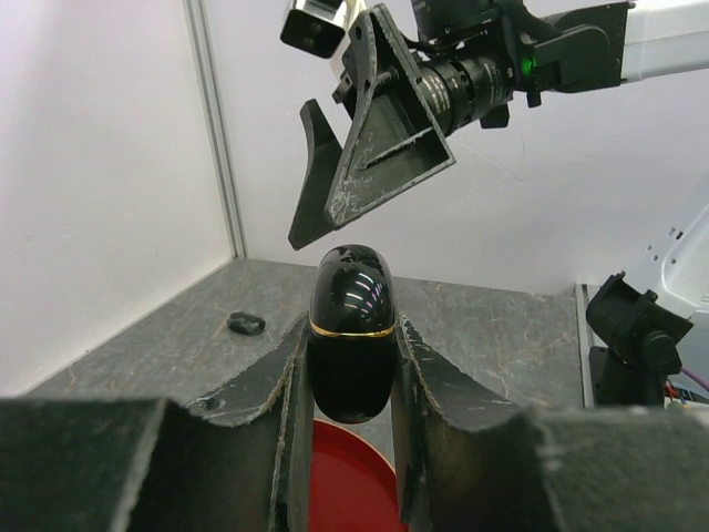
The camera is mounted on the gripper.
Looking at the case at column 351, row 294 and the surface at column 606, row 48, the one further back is the surface at column 606, row 48.
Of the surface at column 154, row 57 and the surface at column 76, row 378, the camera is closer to the surface at column 76, row 378.
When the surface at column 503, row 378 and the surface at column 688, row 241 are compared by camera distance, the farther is the surface at column 503, row 378.
